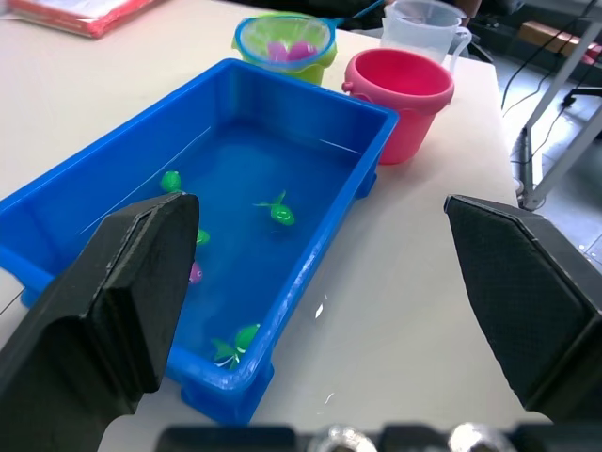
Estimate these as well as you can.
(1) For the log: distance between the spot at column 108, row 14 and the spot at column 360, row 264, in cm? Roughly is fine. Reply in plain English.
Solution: The distance of the spot at column 108, row 14 from the spot at column 360, row 264 is about 55 centimeters.
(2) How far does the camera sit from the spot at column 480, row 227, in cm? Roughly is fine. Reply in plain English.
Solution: In this image, the depth of the spot at column 480, row 227 is roughly 8 centimeters.
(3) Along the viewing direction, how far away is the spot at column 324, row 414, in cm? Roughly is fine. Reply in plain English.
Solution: Looking through the camera, the spot at column 324, row 414 is about 22 centimeters away.
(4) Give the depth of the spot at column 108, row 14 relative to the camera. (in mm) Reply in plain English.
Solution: Looking through the camera, the spot at column 108, row 14 is about 553 millimeters away.
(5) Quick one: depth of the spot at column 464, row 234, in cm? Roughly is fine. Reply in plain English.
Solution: From the lens, the spot at column 464, row 234 is about 9 centimeters away.
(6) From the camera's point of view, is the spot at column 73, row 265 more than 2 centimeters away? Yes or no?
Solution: Yes.
